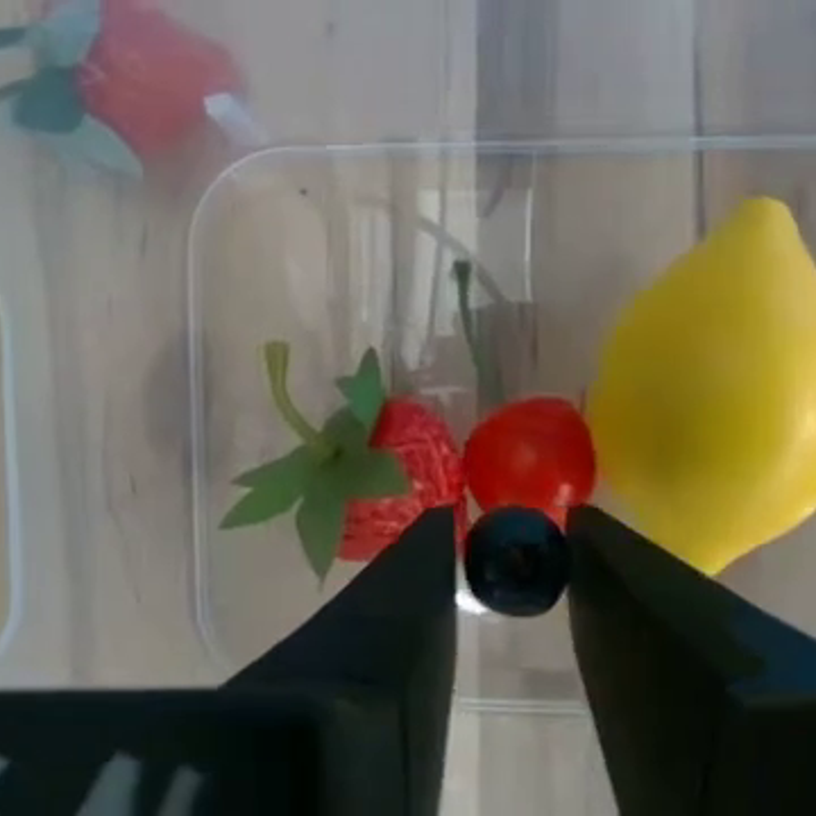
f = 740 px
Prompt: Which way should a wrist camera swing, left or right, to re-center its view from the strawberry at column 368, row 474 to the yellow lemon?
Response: right

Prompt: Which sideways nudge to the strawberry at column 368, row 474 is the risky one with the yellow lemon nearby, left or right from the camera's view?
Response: right

